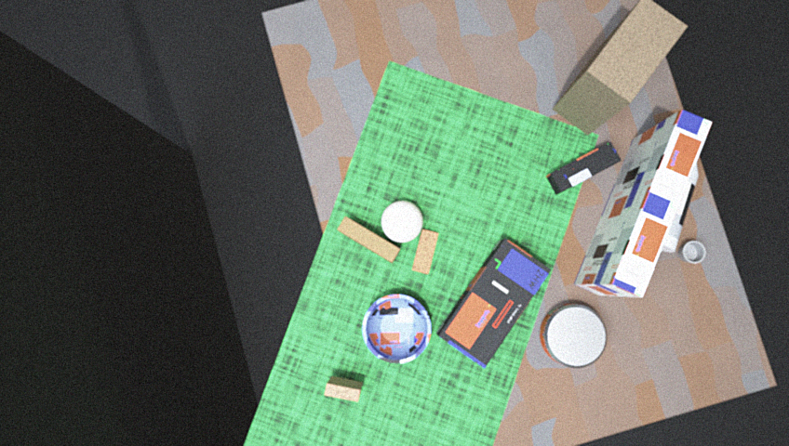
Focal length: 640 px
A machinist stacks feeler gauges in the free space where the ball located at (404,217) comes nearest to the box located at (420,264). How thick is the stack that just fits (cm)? 0.4
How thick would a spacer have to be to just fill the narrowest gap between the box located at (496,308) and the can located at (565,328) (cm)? 3.7
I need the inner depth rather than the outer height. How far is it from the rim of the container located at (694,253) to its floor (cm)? 1.7
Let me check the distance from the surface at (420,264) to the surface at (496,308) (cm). 12.0
